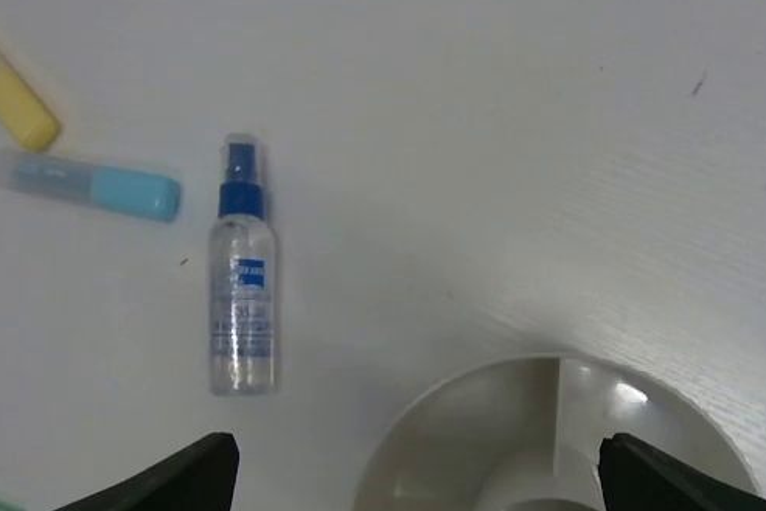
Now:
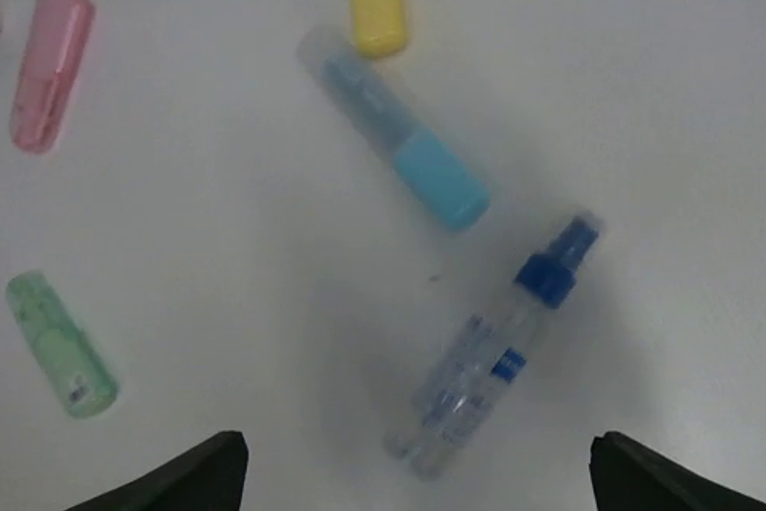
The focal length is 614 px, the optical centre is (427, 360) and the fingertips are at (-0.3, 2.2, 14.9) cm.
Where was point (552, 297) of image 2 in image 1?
[255, 208]
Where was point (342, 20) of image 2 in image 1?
[8, 139]
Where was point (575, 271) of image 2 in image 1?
[255, 180]
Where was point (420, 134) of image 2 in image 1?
[99, 171]
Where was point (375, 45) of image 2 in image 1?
[34, 137]
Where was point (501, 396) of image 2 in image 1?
[269, 299]
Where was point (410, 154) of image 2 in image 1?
[101, 188]
